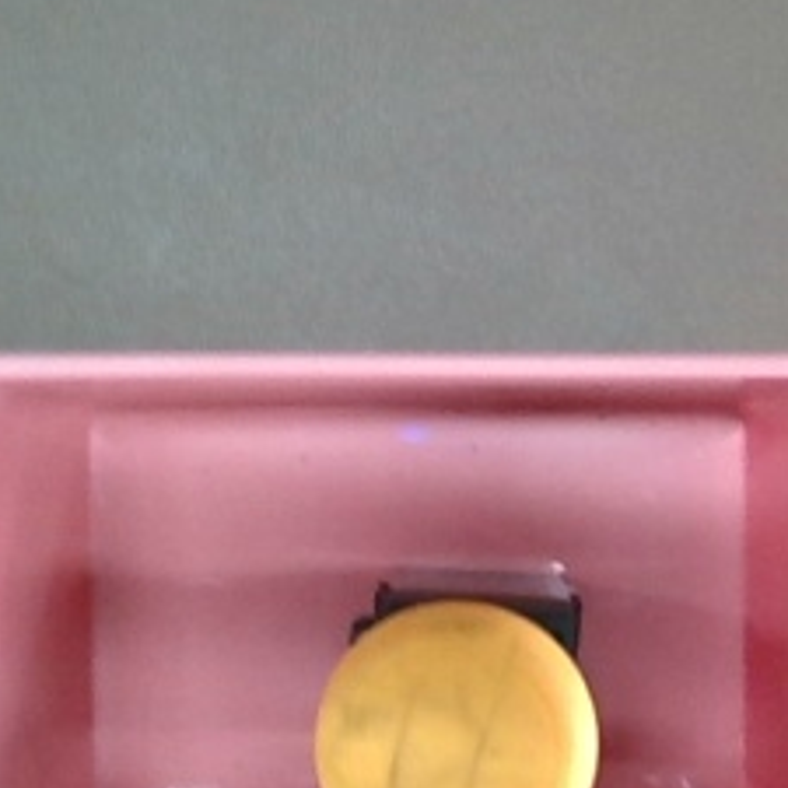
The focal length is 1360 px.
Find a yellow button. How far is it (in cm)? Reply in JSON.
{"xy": [457, 740], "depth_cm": 18.2}
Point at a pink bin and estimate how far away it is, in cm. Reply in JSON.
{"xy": [145, 537], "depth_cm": 25.8}
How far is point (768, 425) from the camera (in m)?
0.26
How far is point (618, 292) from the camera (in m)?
0.27
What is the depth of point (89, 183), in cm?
25.5
